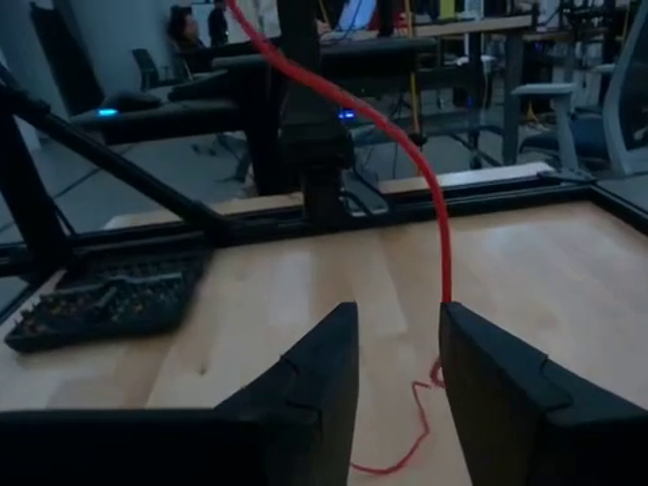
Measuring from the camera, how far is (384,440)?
0.288 m

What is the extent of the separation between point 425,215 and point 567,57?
448.3 cm

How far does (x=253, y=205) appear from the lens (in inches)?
28.22

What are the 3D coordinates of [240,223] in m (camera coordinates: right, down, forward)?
(-0.111, -0.026, 0.608)

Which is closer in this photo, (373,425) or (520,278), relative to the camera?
(373,425)

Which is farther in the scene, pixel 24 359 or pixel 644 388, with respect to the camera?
pixel 24 359

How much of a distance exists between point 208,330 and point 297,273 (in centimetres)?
12.4

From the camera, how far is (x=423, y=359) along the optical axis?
352 millimetres

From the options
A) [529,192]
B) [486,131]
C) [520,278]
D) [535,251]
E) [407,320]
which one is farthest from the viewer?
[486,131]

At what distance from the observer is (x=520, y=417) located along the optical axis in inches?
2.39

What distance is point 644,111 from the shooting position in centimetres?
168.6

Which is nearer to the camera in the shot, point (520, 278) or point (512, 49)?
point (520, 278)

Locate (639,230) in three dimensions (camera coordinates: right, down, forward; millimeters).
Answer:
(374, -15, 489)

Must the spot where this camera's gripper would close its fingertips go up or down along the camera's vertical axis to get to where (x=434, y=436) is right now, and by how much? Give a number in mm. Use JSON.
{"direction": "down", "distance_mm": 110}

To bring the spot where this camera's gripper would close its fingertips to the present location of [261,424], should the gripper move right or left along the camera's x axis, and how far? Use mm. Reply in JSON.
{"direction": "left", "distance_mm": 24}

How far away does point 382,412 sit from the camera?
1.015 feet

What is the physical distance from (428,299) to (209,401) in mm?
220

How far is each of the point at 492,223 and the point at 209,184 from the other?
3114 millimetres

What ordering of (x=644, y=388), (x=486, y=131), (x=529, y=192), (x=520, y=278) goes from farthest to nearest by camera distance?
(x=486, y=131) > (x=529, y=192) > (x=520, y=278) > (x=644, y=388)

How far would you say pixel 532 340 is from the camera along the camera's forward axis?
35.3 cm

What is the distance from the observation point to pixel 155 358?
0.402m

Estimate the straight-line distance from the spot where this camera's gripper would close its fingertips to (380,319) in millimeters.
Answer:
307

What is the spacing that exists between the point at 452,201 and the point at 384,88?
57.9 centimetres

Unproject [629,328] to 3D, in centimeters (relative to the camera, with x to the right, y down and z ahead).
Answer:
(25.8, 7.2, 34.8)

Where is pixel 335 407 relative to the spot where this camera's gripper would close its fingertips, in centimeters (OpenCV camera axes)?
(-1.7, 0.6, -4.2)

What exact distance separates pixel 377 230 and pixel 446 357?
1.627ft

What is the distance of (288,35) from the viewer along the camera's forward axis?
1.621ft
